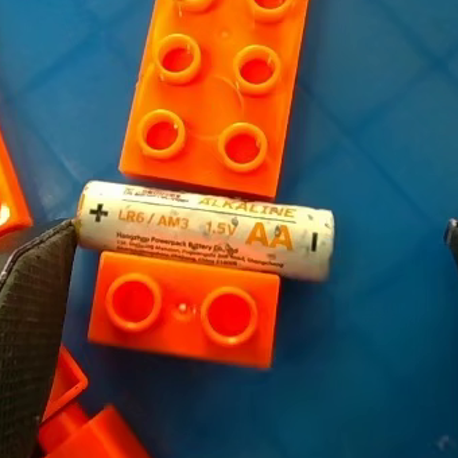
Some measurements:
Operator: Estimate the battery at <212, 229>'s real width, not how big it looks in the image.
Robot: about 13 mm
